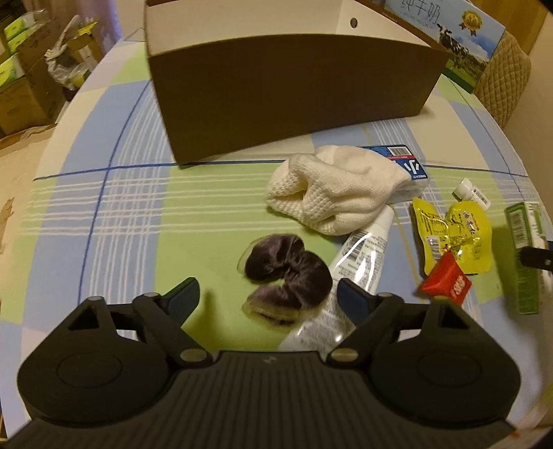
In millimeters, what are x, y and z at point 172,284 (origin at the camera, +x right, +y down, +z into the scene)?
(-73, 50, 182)

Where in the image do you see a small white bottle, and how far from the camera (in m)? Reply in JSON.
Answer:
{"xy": [472, 193], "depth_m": 0.224}

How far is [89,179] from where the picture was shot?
22.1 centimetres

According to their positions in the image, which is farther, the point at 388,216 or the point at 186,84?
the point at 388,216

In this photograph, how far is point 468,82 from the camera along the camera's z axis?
382mm

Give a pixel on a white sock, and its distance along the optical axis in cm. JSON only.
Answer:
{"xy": [335, 187], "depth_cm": 16.5}

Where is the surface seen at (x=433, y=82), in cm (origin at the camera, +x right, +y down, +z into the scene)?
(21.7, -18.2, 25.4)

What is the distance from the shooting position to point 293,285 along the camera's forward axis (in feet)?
0.499

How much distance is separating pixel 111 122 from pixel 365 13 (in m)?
0.421

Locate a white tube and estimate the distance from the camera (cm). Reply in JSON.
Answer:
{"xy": [359, 263], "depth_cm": 18.4}

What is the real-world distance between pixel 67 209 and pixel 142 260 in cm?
11.3

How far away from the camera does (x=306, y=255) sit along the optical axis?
168mm

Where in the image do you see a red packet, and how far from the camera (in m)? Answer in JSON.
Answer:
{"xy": [446, 283], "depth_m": 0.165}

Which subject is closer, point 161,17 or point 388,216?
point 388,216

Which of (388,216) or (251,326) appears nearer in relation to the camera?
(251,326)

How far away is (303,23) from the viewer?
358 mm

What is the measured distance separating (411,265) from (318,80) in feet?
0.605

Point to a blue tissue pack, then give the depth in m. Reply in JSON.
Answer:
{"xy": [408, 162], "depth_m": 0.225}

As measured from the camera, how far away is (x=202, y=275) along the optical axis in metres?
0.188

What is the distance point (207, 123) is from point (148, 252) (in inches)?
4.63

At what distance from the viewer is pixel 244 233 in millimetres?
208

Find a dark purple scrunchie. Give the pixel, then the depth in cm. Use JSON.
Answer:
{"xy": [287, 273], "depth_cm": 16.4}

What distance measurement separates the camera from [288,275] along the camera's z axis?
16.3cm
